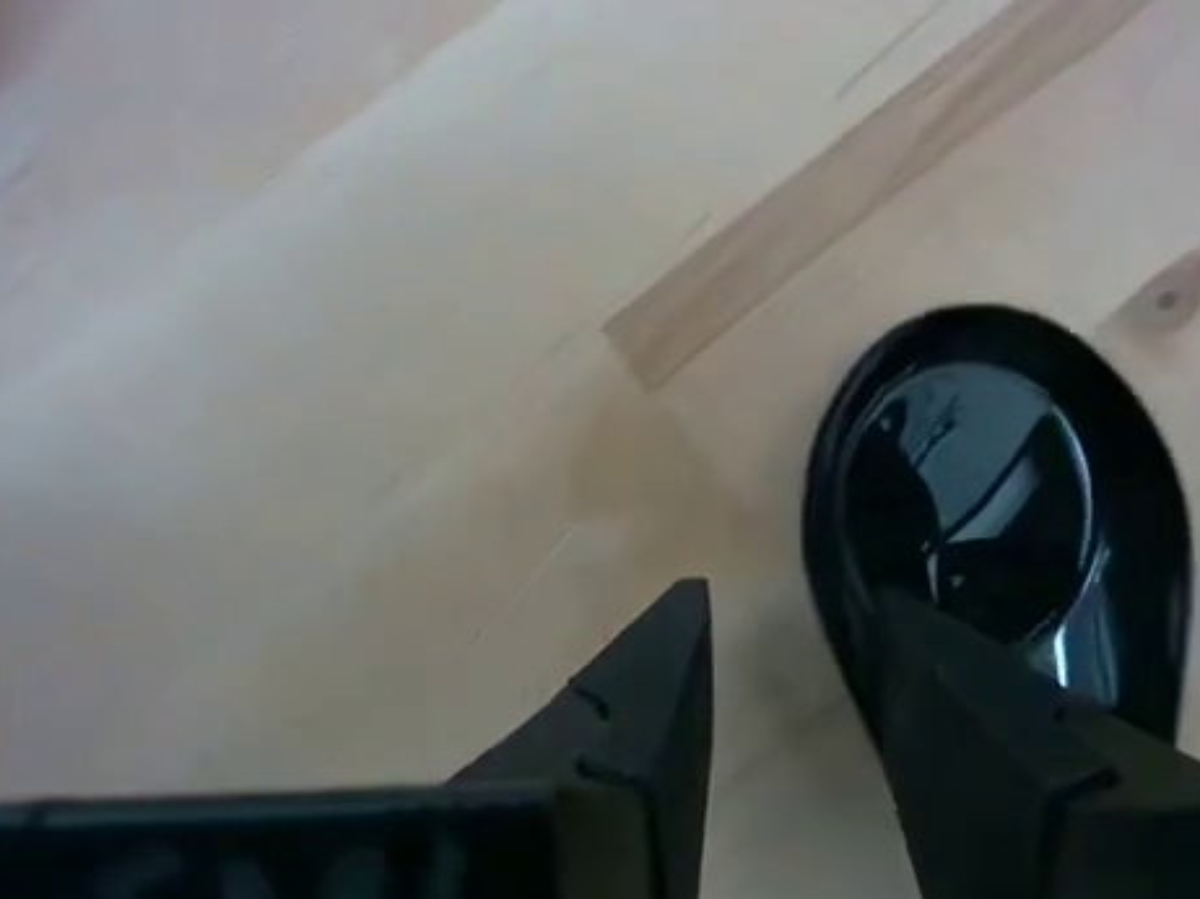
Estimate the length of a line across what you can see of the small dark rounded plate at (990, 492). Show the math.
True size ≈ 5.3 cm
Edges: (803, 511), (1187, 528)
Apparent size = √((1187 − 803)² + (528 − 511)²) = 384 px
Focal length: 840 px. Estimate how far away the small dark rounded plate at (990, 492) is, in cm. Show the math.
Distance = focal length × true size ÷ apparent size = 840 × 5.3 ÷ 384 = 11.6 cm
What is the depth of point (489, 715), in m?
0.116
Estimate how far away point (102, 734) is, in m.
0.113
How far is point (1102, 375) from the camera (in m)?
0.115
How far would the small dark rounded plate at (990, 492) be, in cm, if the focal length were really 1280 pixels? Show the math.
Distance = focal length × true size ÷ apparent size = 1280 × 5.3 ÷ 384 = 17.7 cm
